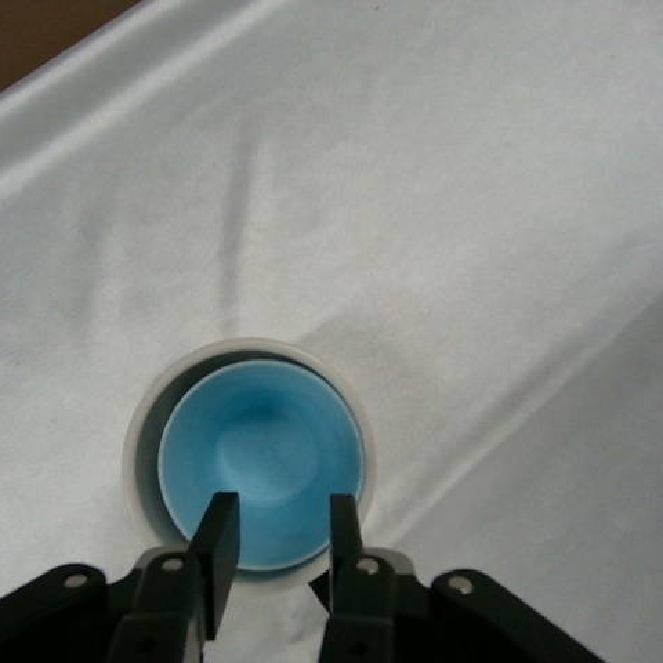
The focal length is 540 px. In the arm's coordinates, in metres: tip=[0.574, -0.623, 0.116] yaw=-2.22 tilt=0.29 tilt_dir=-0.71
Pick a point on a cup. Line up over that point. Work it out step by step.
Cup: at (252, 417)
Where the gripper would land: (289, 516)
Error right in the image ≈ -0.018 m
Error up in the image ≈ 0.042 m
Image right, in the arm's axes = (cos(yaw), sin(yaw)) = (cos(-2.22), sin(-2.22)) = (-0.605, -0.797)
Image up, in the arm's axes = (-sin(yaw), cos(yaw)) = (0.797, -0.605)
Move = error right × image right + error up × image up = -0.018 × (-0.605, -0.797) + 0.042 × (0.797, -0.605) = (0.044, -0.011) m
Goal = tip + move = (0.574, -0.623) + (0.044, -0.011) = (0.618, -0.634) m
Distance to move = √(0.044² + (-0.011)²) = 0.045 m
Lined up already (within 0.02 m)? 0.045 ≥ 0.02, so no
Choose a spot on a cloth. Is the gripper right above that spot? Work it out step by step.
Cloth: at (485, 203)
Where the gripper would land: (289, 516)
Error right in the image ≈ 0.113 m
Error up in the image ≈ 0.165 m
Image right, in the arm's axes = (cos(yaw), sin(yaw)) = (cos(-2.22), sin(-2.22)) = (-0.605, -0.797)
Image up, in the arm's axes = (-sin(yaw), cos(yaw)) = (0.797, -0.605)
Move = error right × image right + error up × image up = 0.113 × (-0.605, -0.797) + 0.165 × (0.797, -0.605) = (0.063, -0.190) m
Goal = tip + move = (0.574, -0.623) + (0.063, -0.190) = (0.637, -0.813) m
Distance to move = √(0.063² + (-0.190)²) = 0.200 m
Lined up (within 0.02 m)? 0.200 ≥ 0.02, so no
